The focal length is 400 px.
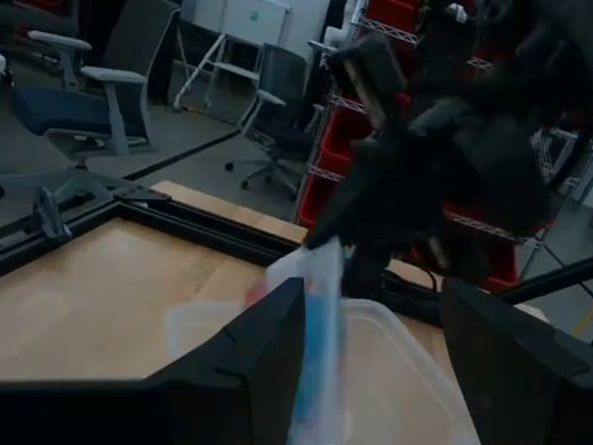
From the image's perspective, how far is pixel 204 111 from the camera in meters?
4.654

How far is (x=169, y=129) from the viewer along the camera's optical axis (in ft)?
12.431

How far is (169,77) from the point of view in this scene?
171.45 inches

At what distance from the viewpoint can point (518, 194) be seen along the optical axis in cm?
21.4

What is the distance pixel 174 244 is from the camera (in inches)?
22.34

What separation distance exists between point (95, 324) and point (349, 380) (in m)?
0.255

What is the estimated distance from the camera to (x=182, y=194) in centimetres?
70.8

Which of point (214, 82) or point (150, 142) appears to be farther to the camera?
point (214, 82)

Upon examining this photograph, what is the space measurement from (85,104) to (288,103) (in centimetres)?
149.6

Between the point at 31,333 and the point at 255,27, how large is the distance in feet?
13.797

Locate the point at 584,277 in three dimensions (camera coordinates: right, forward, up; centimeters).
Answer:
(37.7, 48.3, -7.2)

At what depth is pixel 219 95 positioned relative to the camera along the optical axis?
4592 mm

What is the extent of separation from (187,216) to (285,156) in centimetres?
245.0

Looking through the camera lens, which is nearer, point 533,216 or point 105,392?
point 105,392

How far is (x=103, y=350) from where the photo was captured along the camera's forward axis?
37.4 cm

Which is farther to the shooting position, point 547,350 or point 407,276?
point 407,276

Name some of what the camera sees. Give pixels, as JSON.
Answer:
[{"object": "bag", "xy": [324, 308]}]

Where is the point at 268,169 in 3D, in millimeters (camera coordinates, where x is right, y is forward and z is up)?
(-214, 3251, 421)
